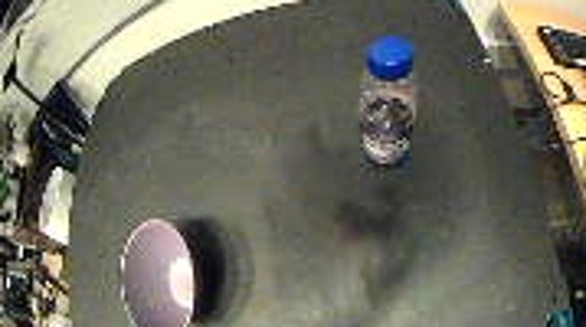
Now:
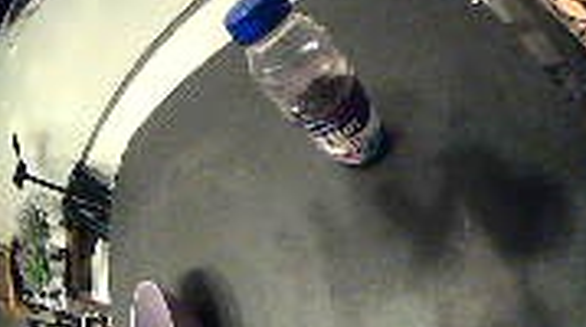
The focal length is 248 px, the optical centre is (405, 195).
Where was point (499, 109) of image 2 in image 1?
[482, 149]
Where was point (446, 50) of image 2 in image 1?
[455, 94]
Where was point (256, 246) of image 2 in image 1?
[277, 206]
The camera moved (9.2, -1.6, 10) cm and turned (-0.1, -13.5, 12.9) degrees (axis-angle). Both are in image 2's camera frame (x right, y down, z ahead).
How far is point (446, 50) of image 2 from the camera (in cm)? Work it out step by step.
Match in image 1: (455, 94)
Lens distortion: too large to triangulate
Estimated depth: about 31.1 cm
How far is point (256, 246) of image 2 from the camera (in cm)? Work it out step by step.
Match in image 1: (277, 206)
Lens distortion: too large to triangulate
Estimated depth: about 28.5 cm
